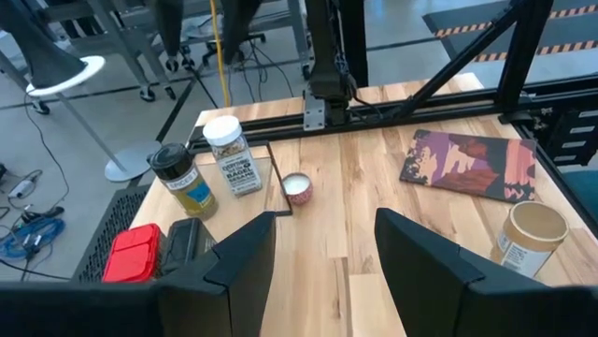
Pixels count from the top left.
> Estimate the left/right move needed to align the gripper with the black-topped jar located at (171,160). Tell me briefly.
That's 6.3 inches to the left.
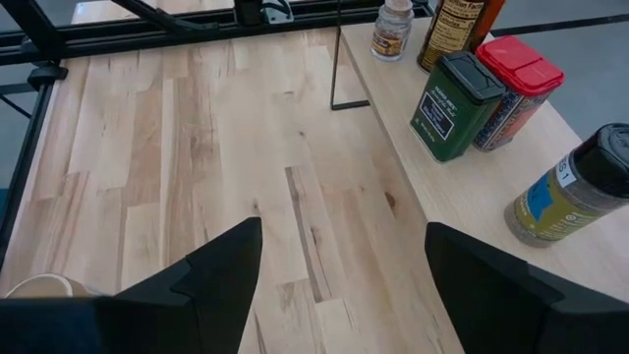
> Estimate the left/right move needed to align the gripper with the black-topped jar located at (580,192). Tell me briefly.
That's 6.4 inches to the right.
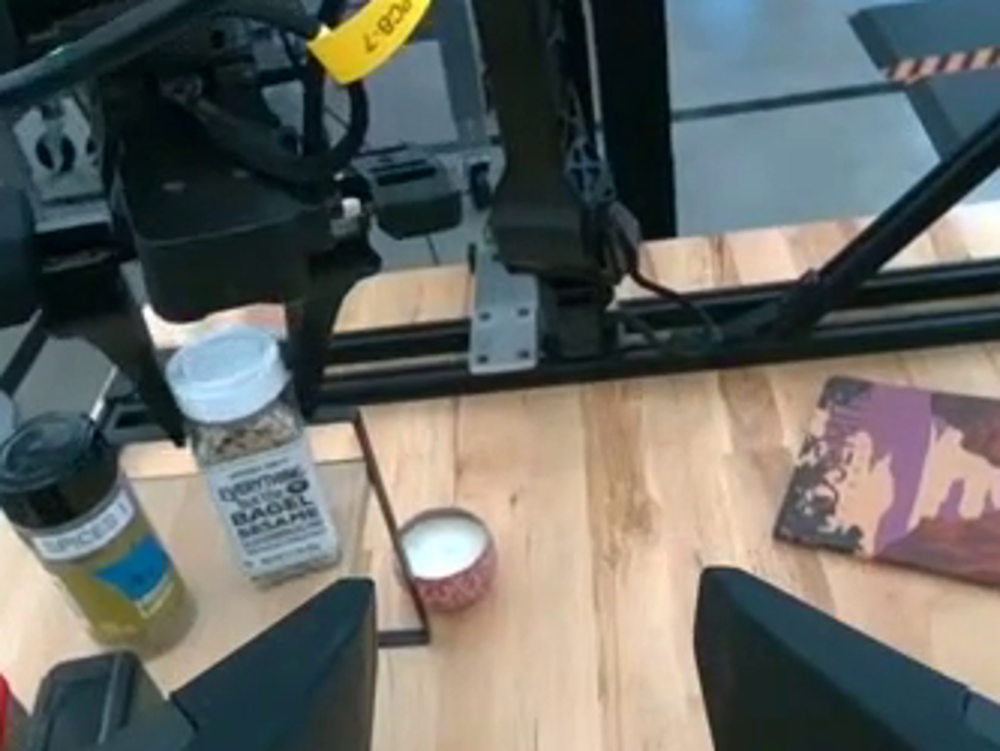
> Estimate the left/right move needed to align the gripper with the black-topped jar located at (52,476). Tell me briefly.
That's 6.1 inches to the left.
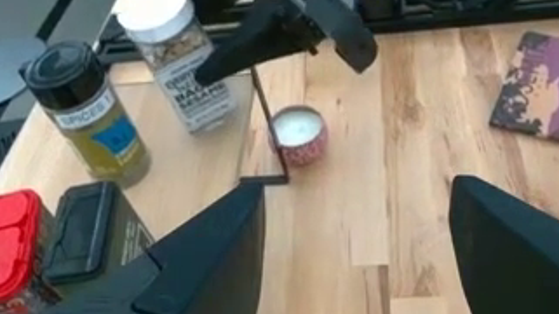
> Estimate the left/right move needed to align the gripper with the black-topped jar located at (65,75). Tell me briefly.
That's 6.3 inches to the left.
